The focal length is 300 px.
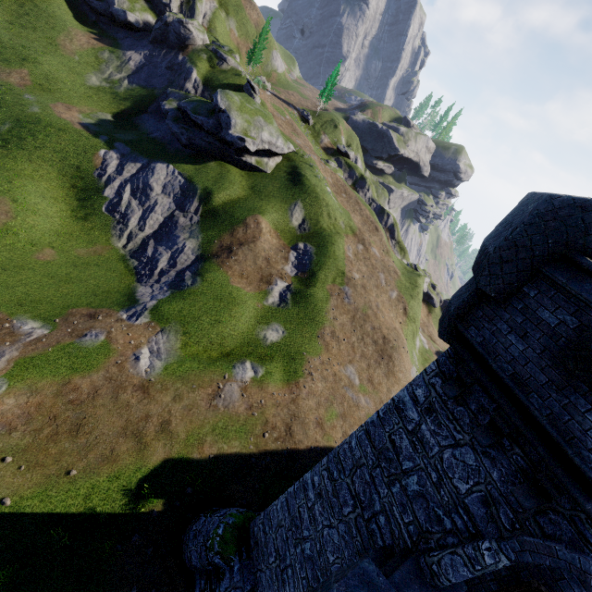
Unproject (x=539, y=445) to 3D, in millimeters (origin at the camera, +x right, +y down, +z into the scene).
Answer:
(3812, 2336, 4629)

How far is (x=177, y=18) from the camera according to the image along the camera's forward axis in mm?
45438

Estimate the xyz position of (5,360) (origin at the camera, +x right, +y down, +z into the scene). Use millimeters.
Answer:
(-16293, 3601, 16578)

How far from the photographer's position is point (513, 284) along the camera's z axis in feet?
17.3

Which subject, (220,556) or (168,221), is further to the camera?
(168,221)

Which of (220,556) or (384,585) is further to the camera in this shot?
(220,556)

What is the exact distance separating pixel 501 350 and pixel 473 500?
116 inches

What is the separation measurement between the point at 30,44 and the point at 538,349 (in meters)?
62.5

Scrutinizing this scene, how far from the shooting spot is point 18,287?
900 inches

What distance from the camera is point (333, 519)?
8.54 m

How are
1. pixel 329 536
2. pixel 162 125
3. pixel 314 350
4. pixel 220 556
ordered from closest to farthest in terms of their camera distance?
pixel 329 536 < pixel 220 556 < pixel 314 350 < pixel 162 125

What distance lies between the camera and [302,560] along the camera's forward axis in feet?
30.4

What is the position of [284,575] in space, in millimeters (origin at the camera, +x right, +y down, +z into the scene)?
(-386, 9342, 9883)

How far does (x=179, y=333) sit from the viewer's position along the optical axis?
23234 millimetres

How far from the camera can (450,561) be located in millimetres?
5551

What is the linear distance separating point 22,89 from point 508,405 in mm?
53494

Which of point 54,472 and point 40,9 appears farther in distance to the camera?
point 40,9

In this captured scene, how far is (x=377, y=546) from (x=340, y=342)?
71.4ft

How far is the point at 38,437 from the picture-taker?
14547 millimetres

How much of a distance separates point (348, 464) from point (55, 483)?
1386 cm

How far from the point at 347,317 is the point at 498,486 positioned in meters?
25.9

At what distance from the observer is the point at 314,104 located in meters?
68.8

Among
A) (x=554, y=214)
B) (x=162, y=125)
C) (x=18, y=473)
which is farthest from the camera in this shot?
(x=162, y=125)
